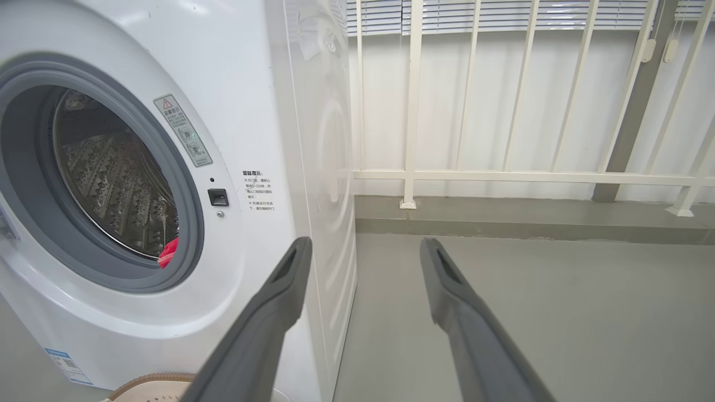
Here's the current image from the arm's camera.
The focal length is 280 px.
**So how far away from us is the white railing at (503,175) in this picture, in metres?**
1.196 m

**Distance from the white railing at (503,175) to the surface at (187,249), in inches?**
48.4 in

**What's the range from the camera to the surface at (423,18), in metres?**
1.064 m

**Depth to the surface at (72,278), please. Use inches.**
17.7 in

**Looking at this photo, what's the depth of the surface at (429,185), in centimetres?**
140.7 cm

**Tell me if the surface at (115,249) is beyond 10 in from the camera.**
Yes

